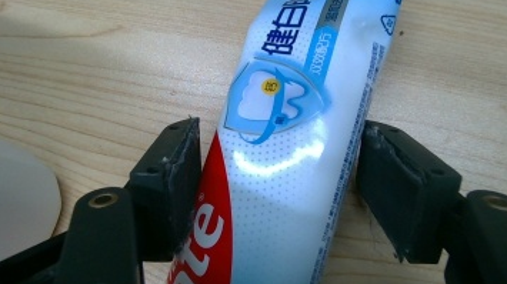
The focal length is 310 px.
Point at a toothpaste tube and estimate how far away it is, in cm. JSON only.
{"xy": [250, 260], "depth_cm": 7.7}
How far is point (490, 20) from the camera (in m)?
0.12
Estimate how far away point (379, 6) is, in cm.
9.8
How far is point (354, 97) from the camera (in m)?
0.09
